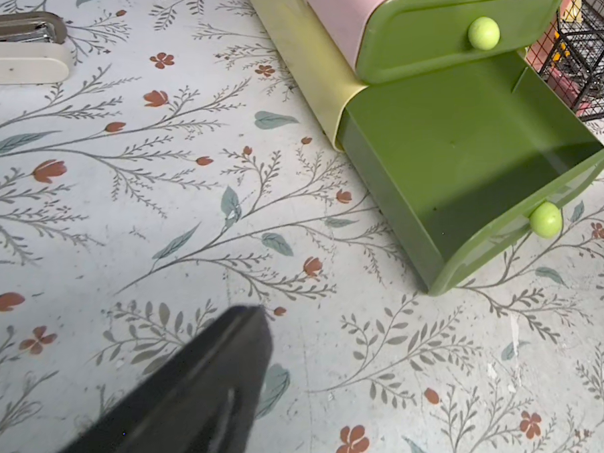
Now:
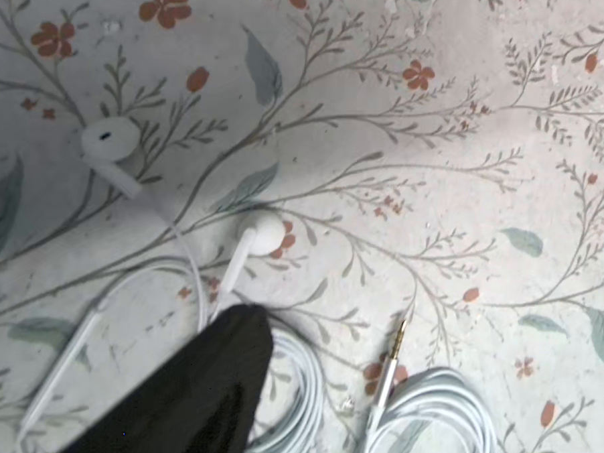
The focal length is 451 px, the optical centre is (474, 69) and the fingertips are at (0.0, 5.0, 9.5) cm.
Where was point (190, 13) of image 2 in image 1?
[368, 443]
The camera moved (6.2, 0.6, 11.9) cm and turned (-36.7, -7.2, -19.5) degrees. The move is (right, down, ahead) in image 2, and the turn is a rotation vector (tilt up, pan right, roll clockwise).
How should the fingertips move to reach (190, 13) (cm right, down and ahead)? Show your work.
Match in image 1: (368, 443)
Lens distortion: small
Corrected for the turn = (368, 443) rotated by (36.7, 7.2, 19.5) degrees = (395, 60)
Disparity in x = 395 − 190 = 205 px
Pixels from centre = 395 − 474 = -79 px
Depth = (focal length × move right − pixels from centre × move ahead) / disparity = (451 × 6.2 − (-79) × 11.9) / 205 = (2796.2 − (-940.1)) / 205 = 3736.3 / 205 = 18.2 cm
Right of the camera ≈ -11.5 cm
Down from the camera ≈ -2.1 cm
From the fingertips = (right, down, depth) − fingertips = (-11.5, -2.1, 18.2) − (0.0, 5.0, 9.5) = (-11.5, -7.1, 8.7) cm
Between the fingers? no
